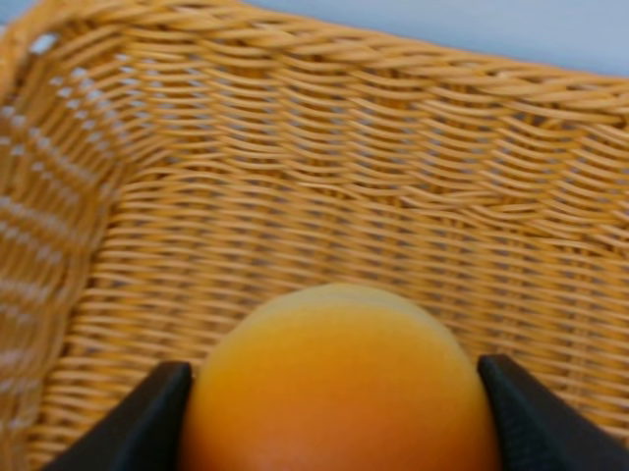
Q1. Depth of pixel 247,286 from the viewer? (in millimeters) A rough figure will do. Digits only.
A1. 245

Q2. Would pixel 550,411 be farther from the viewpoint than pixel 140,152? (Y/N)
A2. N

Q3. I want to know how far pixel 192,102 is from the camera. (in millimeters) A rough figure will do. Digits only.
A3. 235

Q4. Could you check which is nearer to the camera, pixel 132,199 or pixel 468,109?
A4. pixel 468,109

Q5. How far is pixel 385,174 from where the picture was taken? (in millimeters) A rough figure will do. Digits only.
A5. 248

